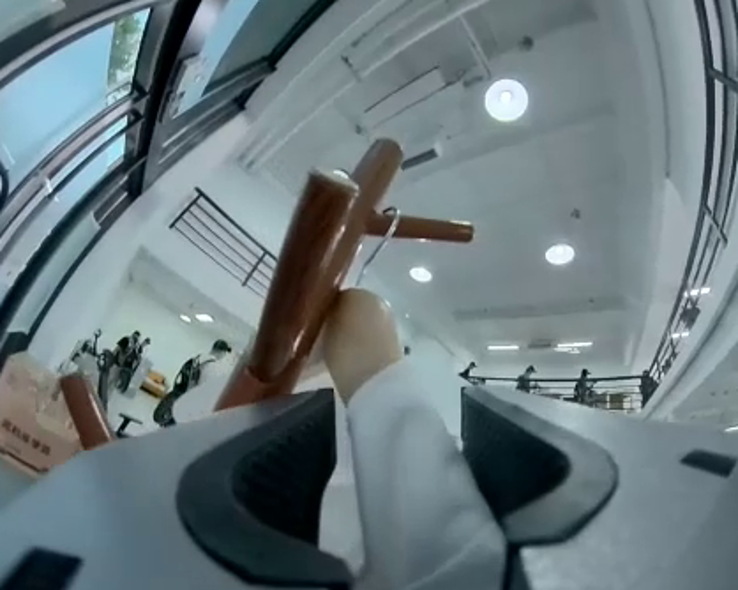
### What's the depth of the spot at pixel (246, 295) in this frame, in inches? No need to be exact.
Roughly 177in.

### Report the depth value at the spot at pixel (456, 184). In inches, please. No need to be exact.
Roughly 177in.

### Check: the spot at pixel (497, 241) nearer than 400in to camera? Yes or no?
Yes.

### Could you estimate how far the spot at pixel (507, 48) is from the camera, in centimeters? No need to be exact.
Roughly 231cm.

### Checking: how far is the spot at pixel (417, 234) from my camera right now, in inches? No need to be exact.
Roughly 8in.

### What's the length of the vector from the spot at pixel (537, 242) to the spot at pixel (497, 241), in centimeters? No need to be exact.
Roughly 87cm.

